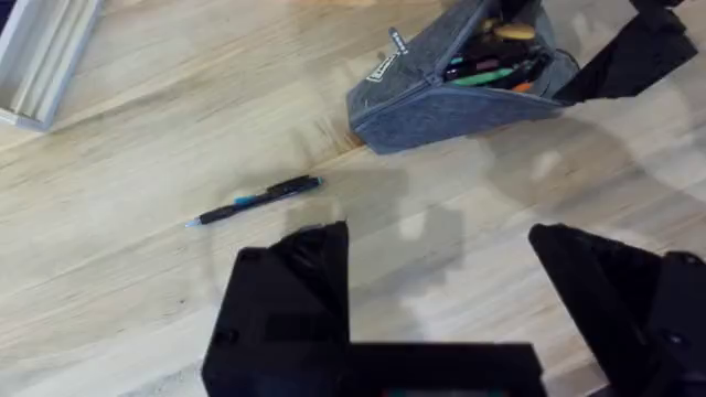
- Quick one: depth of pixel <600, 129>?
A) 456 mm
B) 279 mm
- A
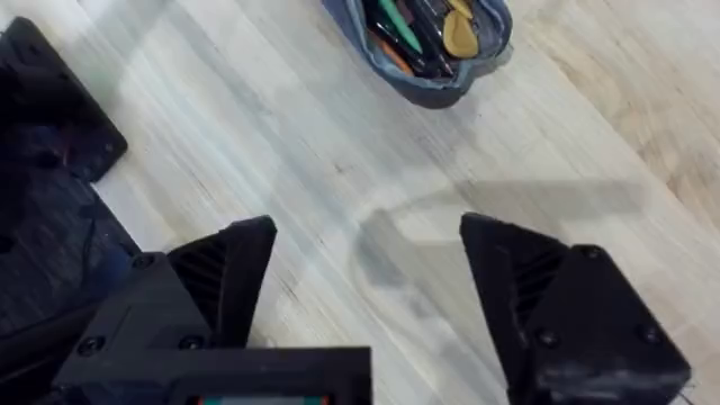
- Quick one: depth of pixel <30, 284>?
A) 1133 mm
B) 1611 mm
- B
